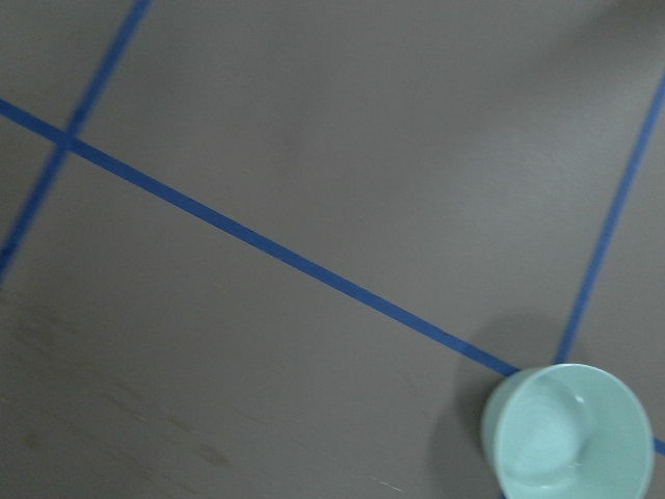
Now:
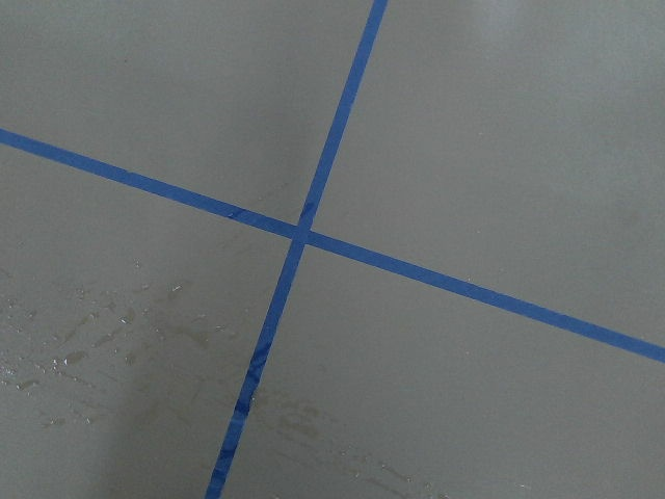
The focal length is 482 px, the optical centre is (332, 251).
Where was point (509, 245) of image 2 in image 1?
[250, 178]
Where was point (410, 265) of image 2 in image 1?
[147, 177]
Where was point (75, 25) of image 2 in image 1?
out of view
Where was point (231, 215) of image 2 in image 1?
out of view
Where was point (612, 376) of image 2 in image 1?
[320, 319]
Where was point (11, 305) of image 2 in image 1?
out of view
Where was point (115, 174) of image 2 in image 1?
out of view
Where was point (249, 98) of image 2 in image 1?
out of view
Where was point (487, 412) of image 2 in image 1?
[193, 331]
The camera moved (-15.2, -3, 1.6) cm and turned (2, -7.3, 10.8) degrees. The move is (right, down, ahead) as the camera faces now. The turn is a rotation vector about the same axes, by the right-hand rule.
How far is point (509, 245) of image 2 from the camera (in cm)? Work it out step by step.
Match in image 1: (250, 178)
Lens distortion: small
Corrected for the turn = (250, 178) rotated by (-2, 7.3, -10.8) degrees = (302, 207)
Parallax in x = 302 - 509 = -207 px
Pixels from centre = 302 - 332 = -30 px
Depth = (focal length · move right - pixels from centre · move ahead) / parallax = (482 · (-15.2) - (-30) · 1.6) / (-207) = (-7326.4 - (-48)) / (-207) = -7278.4 / (-207) = 35.2 cm
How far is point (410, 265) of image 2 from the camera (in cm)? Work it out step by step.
Match in image 1: (147, 177)
Lens distortion: small
Corrected for the turn = (147, 177) rotated by (-2, 7.3, -10.8) degrees = (206, 225)
Parallax in x = 206 - 410 = -204 px
Pixels from centre = 206 - 332 = -126 px
Depth = (focal length · move right - pixels from centre · move ahead) / parallax = (482 · (-15.2) - (-126) · 1.6) / (-204) = (-7326.4 - (-201.6)) / (-204) = -7124.8 / (-204) = 34.9 cm
